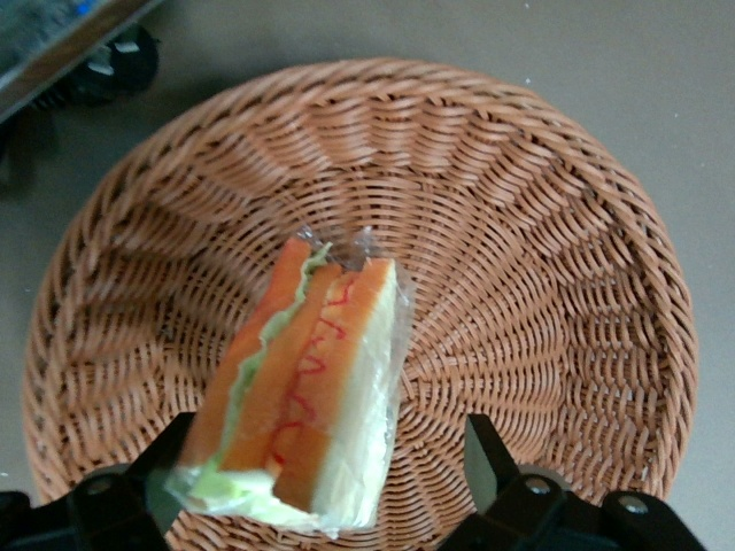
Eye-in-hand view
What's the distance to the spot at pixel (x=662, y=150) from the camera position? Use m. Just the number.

0.247

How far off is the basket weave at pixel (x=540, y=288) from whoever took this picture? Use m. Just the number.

0.234

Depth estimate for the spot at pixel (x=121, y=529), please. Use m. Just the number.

0.087

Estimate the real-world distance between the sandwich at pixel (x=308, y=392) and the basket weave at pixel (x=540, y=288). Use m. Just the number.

0.151

